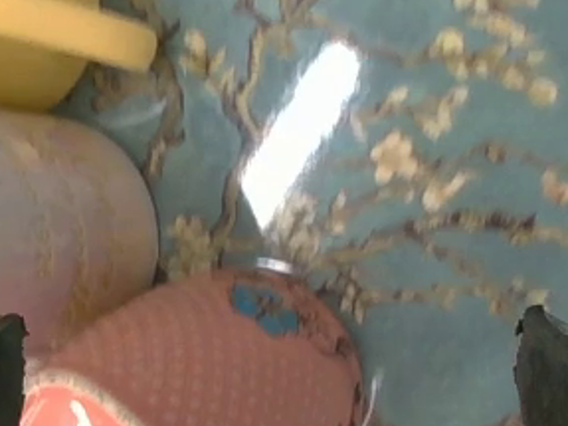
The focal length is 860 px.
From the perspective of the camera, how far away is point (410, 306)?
269 millimetres

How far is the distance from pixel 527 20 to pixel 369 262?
88 millimetres

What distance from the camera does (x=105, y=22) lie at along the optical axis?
0.825 ft

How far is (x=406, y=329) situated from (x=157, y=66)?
123 millimetres

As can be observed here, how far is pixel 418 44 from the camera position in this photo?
0.27 meters

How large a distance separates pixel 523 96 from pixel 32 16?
0.14 m

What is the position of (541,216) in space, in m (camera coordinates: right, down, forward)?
(0.077, 0.001, 0.257)

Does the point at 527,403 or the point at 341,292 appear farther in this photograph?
the point at 341,292

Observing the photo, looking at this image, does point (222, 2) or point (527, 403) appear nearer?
point (527, 403)

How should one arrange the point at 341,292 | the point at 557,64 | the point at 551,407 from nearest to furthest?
the point at 551,407 → the point at 557,64 → the point at 341,292

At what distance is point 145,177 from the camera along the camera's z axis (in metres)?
0.30

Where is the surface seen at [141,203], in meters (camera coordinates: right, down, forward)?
(-0.048, -0.003, 0.288)

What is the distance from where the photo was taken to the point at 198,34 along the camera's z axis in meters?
0.29

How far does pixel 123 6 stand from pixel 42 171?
8.2 centimetres

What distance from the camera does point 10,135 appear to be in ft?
0.81

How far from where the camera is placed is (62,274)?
0.24 metres

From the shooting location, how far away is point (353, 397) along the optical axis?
0.26 m

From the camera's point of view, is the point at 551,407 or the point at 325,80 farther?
the point at 325,80

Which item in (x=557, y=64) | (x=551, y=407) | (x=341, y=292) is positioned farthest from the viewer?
(x=341, y=292)

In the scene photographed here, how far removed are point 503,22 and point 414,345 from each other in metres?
0.10

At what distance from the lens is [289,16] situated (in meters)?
0.28

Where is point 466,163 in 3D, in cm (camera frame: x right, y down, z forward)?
(5.6, -1.5, 26.4)

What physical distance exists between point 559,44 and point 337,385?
120 millimetres
